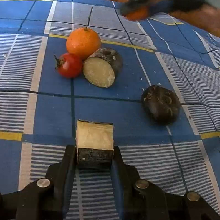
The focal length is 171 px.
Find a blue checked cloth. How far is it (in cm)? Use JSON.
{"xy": [4, 85], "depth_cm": 14.8}
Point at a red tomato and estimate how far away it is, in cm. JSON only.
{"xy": [69, 65], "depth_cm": 15.9}
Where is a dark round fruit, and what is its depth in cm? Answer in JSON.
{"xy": [161, 103], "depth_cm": 14.6}
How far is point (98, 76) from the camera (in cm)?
16.5
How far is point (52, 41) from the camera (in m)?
0.208
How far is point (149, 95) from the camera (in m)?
0.154
